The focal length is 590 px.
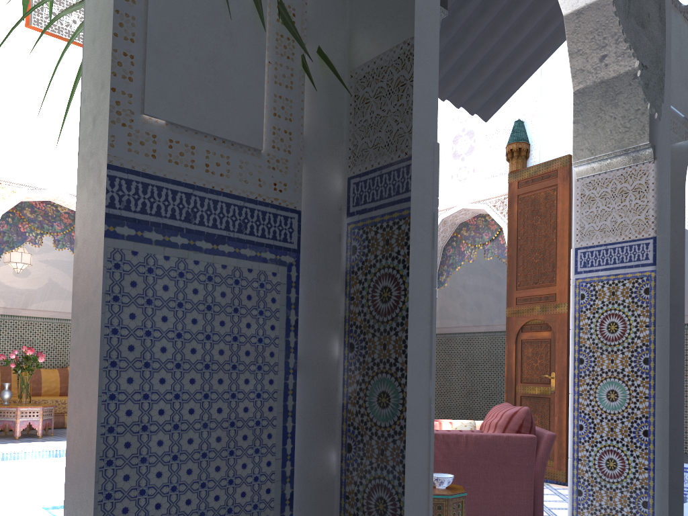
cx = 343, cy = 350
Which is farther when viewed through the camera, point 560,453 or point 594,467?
point 560,453

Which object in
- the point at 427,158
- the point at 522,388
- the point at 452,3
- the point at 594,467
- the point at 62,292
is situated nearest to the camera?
the point at 427,158

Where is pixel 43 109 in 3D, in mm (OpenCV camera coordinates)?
(-2664, -2137, 5215)

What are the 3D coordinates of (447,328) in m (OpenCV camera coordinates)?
(1.47, -0.32, 8.38)

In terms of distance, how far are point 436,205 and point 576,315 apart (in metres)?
1.13

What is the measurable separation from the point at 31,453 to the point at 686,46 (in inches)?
215

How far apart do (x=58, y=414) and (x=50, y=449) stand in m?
1.73

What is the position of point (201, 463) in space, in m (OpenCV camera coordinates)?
(-0.28, 0.22, 1.15)

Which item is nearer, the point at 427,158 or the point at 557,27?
the point at 427,158

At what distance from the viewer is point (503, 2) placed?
2.38 meters

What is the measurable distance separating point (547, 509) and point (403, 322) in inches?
116

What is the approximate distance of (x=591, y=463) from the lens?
202 cm

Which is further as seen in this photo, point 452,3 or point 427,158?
point 452,3

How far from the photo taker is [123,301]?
1.05 m

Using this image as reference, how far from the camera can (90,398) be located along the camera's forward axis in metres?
0.90

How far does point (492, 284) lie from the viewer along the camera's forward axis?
25.7 ft

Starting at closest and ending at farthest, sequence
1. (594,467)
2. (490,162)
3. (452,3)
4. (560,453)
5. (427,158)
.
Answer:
(427,158)
(594,467)
(452,3)
(560,453)
(490,162)

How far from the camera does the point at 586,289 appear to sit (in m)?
2.07

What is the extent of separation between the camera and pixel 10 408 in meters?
5.76

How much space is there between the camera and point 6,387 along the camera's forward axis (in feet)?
19.3

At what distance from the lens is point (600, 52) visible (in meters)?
2.00

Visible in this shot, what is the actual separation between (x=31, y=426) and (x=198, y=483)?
6361mm

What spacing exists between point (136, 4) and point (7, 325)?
7029 millimetres
